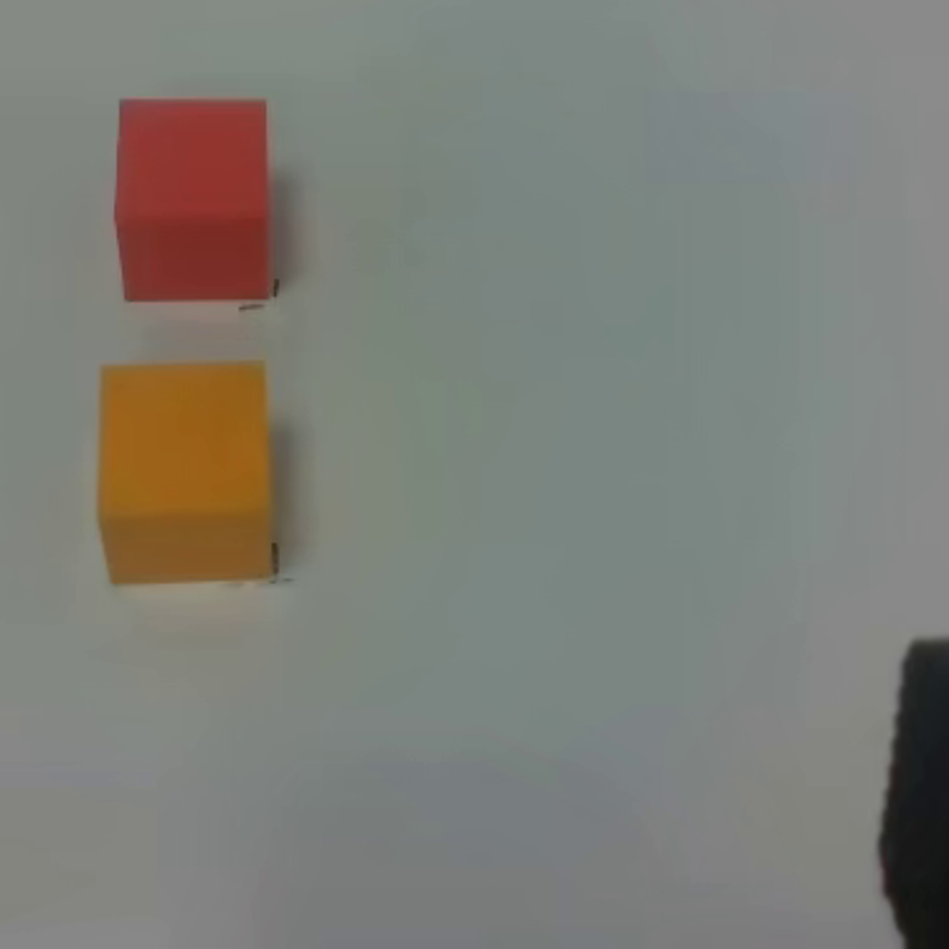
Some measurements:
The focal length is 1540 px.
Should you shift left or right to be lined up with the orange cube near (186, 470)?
left
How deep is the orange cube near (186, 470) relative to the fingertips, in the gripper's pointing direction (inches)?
8.9
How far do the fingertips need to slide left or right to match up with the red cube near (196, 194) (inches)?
1.1 left
